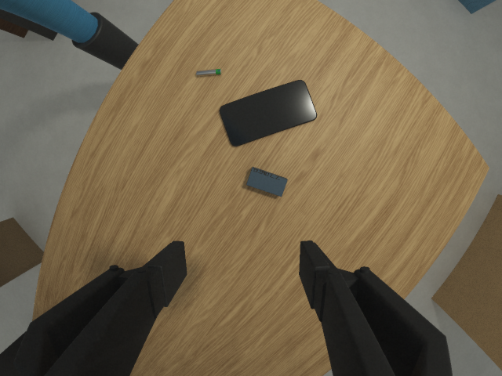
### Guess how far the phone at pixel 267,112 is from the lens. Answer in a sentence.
Looking through the camera, the phone at pixel 267,112 is about 42.0cm away.

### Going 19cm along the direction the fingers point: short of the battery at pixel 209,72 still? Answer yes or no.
Yes

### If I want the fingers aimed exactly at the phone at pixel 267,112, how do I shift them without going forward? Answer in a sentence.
To line the gripper up with the phone at pixel 267,112, it should move 2.8cm right and 14.6cm up.

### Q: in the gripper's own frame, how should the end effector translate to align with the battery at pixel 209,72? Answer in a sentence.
To aim the arm at the battery at pixel 209,72, jog it 7.5cm left and 22.1cm up.

